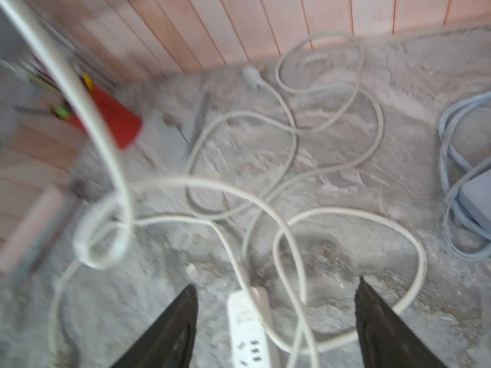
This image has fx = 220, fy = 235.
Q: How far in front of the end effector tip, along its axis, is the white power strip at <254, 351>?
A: approx. 2.5 inches
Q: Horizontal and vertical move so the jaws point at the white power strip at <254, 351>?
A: 1.0 inches to the left, 6.6 inches down
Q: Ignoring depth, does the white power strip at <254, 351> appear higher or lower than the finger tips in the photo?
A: lower
